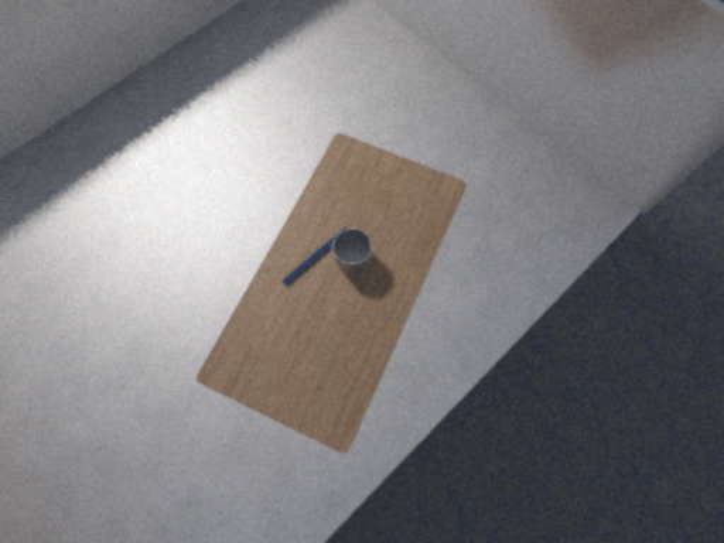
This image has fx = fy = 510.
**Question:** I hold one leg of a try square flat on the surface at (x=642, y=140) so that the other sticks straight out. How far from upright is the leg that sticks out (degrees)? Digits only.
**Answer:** 90

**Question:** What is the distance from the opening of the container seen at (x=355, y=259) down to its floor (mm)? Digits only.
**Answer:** 63

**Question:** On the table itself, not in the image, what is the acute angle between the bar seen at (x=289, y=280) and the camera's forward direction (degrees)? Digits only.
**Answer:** 46

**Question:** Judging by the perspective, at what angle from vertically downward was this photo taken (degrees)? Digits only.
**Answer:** 21

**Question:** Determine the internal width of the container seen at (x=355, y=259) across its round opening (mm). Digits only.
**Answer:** 80

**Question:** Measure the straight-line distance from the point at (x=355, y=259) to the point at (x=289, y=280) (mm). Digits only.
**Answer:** 152

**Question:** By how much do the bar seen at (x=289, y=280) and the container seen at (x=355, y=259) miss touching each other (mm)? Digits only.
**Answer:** 12

